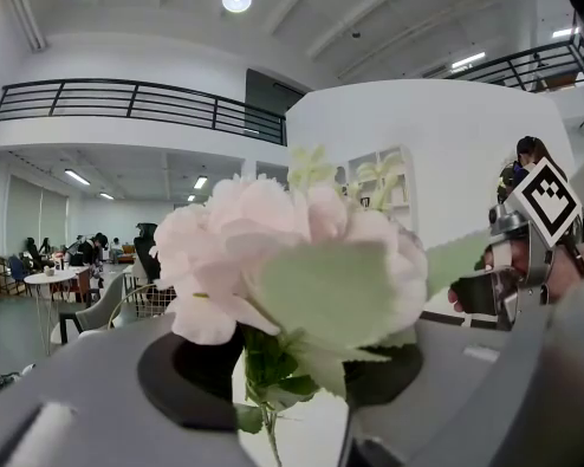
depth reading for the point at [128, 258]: 5.42 metres
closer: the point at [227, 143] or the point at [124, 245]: the point at [227, 143]
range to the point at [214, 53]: 2.74 metres
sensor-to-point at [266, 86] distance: 4.75 metres
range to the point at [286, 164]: 3.75 metres
